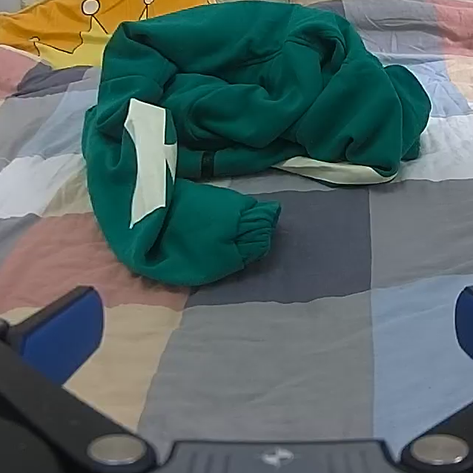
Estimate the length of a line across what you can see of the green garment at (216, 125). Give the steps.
Actual size ≈ 38.3 cm
Edge pixels: (91, 202), (361, 38)
Size in pixels = √((361 − 91)² + (202 − 38)²) = 316 px
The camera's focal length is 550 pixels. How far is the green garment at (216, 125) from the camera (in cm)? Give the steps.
Distance from the camera = focal length × actual size / size in pixels = 550 × 38.3 / 316 = 66.7 cm
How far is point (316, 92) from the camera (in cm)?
64.5
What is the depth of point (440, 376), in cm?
36.7
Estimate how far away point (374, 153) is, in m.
0.595
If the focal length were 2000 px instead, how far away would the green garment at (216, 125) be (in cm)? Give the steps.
Distance from the camera = focal length × actual size / size in pixels = 2000 × 38.3 / 316 = 242.4 cm
